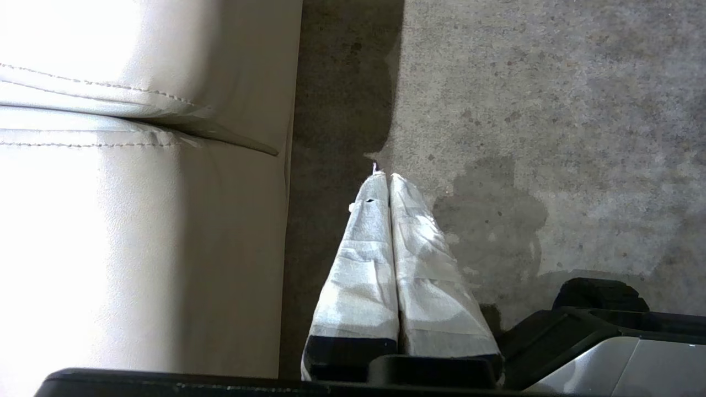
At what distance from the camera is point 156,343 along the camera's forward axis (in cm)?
16.0

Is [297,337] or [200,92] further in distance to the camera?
[297,337]

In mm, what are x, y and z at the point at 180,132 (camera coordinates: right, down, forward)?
(-94, -40, 194)

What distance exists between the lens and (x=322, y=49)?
565 millimetres

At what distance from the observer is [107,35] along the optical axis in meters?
0.15

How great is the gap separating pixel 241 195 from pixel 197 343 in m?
0.11

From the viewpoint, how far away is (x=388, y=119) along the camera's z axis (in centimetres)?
56.8

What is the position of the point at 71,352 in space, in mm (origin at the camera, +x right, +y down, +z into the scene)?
(-118, 62, 150)

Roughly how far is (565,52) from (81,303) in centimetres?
65.8

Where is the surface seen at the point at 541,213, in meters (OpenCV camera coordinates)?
(0.299, 0.014, 0.567)

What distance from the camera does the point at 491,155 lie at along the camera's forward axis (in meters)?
0.56

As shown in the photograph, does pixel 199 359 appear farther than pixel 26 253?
Yes

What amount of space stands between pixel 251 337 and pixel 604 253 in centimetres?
56.1

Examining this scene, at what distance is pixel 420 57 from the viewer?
1.837 ft

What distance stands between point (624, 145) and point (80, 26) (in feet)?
2.21

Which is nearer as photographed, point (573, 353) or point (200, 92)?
point (200, 92)

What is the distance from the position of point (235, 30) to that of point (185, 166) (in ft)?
0.26

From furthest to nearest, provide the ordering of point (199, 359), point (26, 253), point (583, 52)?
point (583, 52), point (199, 359), point (26, 253)

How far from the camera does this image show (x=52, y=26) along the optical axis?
0.15 m

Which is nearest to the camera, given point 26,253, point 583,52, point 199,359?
point 26,253

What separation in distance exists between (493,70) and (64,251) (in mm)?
578

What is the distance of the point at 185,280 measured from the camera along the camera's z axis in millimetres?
171

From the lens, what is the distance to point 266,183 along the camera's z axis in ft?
1.06
